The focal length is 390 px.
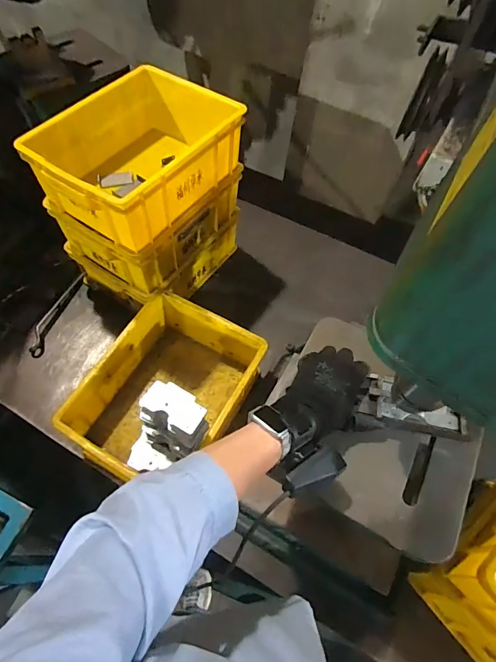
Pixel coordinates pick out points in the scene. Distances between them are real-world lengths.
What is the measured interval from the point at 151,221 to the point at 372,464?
507 mm

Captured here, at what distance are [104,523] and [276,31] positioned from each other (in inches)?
48.69

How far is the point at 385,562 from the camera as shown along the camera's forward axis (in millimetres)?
621

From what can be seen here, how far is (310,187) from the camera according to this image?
4.130 feet

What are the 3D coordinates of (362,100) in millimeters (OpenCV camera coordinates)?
(280, -570, 984)

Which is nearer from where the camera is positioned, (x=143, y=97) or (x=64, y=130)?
(x=64, y=130)

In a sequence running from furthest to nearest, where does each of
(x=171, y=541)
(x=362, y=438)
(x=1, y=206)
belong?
(x=1, y=206)
(x=362, y=438)
(x=171, y=541)

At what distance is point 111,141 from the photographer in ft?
2.638

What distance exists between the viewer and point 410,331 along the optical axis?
232mm

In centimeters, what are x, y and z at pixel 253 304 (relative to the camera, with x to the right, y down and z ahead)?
(0.9, -5.9, 87.8)

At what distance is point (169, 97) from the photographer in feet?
2.577

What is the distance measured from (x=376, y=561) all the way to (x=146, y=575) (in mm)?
487

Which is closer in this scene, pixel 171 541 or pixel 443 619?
pixel 171 541

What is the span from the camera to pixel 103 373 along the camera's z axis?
0.716m

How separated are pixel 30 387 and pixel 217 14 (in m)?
1.113

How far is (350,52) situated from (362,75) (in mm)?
56

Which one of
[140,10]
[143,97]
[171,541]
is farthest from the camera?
[140,10]

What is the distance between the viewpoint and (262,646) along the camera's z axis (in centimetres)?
38.5

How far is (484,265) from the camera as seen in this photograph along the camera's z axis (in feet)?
0.572

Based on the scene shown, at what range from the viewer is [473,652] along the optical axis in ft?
1.984

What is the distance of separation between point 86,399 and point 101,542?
0.456 meters

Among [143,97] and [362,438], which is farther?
[143,97]

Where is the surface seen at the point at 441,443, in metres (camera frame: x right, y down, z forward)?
(0.242, 0.142, 0.500)
